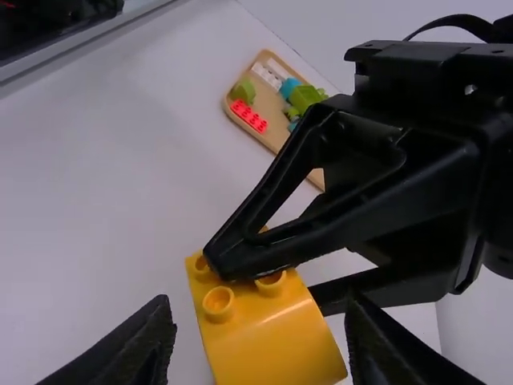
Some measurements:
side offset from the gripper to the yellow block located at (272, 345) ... Right 0.3 cm
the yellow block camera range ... 7.9 cm
